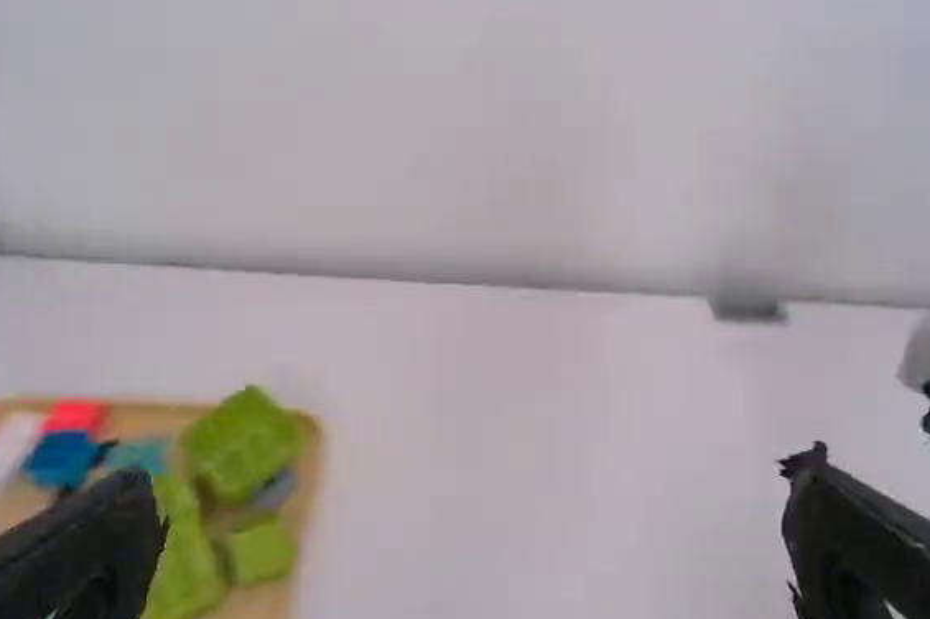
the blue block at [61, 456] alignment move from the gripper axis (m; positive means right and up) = [-0.276, -0.232]
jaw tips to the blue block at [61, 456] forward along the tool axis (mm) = 258
